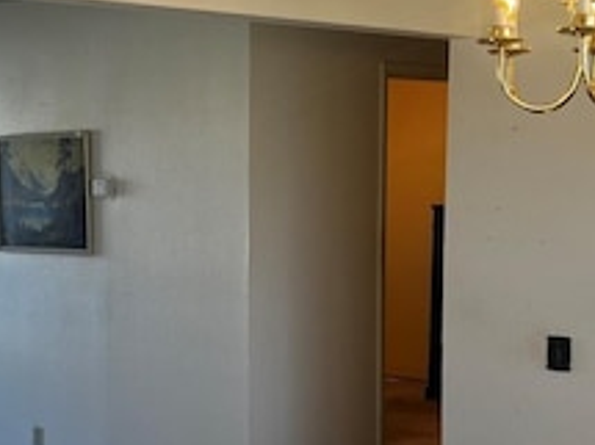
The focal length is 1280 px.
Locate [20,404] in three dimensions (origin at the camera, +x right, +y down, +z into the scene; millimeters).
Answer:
(-1429, 943, 6487)

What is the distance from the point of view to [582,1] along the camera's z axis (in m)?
2.23

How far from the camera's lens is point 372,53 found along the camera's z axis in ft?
19.7

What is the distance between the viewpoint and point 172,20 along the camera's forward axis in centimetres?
576

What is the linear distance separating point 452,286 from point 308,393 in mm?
1258

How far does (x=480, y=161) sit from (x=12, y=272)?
287 cm

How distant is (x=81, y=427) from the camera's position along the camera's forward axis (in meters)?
6.16

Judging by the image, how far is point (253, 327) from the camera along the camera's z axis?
5.51 m

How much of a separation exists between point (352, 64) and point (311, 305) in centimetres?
111

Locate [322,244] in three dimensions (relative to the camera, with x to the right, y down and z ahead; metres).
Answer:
(0.11, 0.10, 5.80)

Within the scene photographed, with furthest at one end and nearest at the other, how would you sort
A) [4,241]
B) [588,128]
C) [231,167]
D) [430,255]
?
[430,255] > [4,241] > [231,167] > [588,128]

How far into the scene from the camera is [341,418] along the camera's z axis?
5923 mm

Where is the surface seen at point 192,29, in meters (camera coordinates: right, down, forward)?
(-0.47, -0.85, 5.68)

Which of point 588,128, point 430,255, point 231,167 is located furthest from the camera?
point 430,255

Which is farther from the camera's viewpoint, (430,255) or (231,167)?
(430,255)

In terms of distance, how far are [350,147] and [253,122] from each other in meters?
0.63

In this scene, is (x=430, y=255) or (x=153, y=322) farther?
(x=430, y=255)

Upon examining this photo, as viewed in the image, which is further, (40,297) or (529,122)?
(40,297)

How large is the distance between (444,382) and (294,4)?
164cm

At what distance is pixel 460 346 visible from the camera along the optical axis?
4.71 metres

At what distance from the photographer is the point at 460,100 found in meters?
4.69

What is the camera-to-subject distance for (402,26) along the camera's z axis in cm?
432

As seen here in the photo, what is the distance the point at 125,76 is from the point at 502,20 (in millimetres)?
3698
